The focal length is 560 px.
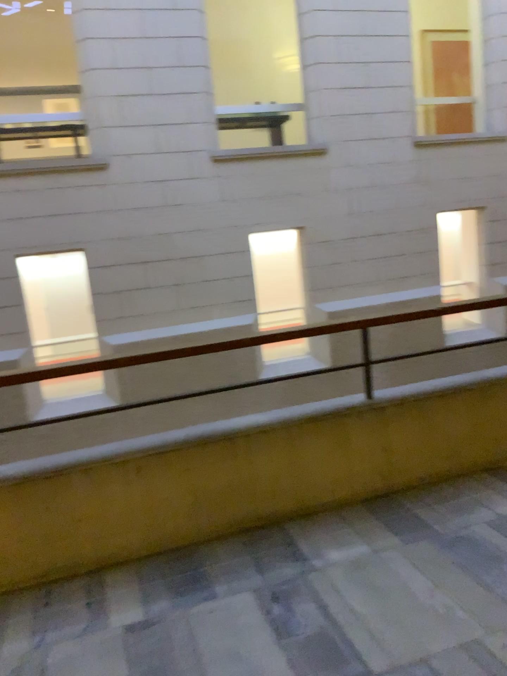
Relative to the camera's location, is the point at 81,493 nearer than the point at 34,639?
No

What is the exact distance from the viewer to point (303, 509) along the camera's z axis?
111 inches

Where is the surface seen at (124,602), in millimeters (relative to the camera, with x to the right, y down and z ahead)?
(-513, 1087, 2254)

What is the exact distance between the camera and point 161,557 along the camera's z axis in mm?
2559

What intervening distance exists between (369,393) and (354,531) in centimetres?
74

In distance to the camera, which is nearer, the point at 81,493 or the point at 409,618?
the point at 409,618

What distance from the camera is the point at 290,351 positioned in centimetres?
287

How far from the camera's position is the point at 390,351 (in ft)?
10.0

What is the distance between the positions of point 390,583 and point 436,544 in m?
0.34

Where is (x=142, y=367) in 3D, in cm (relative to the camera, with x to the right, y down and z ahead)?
(-51, 17, 264)

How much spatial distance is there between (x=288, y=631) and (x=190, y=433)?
0.97 m

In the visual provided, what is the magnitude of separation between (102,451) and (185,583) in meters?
0.68

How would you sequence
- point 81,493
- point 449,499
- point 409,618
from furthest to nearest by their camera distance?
point 449,499
point 81,493
point 409,618

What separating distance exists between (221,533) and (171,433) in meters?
0.54

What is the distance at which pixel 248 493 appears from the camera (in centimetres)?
276

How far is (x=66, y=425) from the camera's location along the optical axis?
266 centimetres

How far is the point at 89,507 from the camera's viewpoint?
253cm

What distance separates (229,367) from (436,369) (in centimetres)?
120

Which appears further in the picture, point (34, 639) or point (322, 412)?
point (322, 412)

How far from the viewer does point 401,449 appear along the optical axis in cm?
300

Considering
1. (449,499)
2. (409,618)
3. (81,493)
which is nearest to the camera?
(409,618)

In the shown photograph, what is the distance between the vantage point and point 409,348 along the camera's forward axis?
3094 millimetres

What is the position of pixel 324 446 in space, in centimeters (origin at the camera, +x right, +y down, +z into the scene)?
(37, 59, 286)
